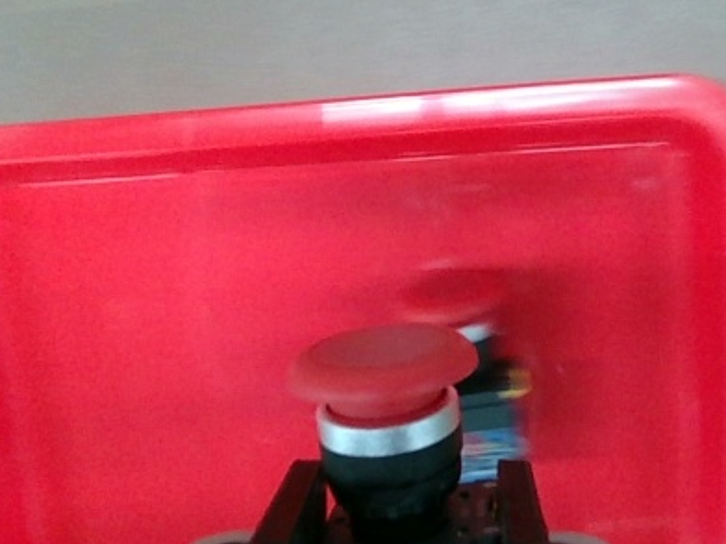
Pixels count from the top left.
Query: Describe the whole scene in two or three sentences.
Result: A dark gripper at the bottom of the view holds a part with a rounded red cap, a silver ring and a black body. Behind it is a shiny red tray, with a blurry, similar-looking shape that may be a reflection. A plain grey surface shows beyond the tray's edge.
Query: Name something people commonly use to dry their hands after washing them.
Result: A towel
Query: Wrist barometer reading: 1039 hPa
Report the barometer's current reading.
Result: 1039 hPa
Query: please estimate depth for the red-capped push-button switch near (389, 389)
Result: Around 14.5 centimetres
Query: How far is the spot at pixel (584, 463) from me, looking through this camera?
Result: Around 29.0 centimetres
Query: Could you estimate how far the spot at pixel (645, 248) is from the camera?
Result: Around 26.3 centimetres
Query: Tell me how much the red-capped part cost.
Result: Can't tell from the photo.
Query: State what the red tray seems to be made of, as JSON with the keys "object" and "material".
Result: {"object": "red tray", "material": "plastic"}
